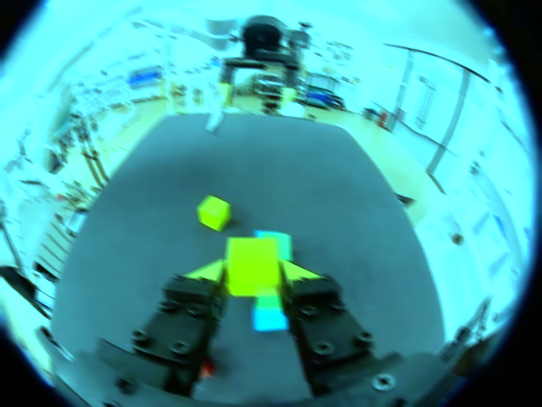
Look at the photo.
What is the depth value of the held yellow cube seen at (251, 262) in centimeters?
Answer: Roughly 9 cm.
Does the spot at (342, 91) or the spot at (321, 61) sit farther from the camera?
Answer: The spot at (342, 91).
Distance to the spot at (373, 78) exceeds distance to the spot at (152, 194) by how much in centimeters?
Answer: Roughly 276 cm.
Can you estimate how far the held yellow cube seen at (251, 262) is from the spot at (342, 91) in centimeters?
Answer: Roughly 467 cm.
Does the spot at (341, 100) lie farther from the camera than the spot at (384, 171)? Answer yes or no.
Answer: Yes.
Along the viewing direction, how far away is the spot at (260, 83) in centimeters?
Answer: Roughly 302 cm.
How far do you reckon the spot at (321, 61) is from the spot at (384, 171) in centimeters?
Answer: Roughly 294 cm.
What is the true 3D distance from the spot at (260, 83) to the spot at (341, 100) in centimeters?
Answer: Roughly 192 cm.
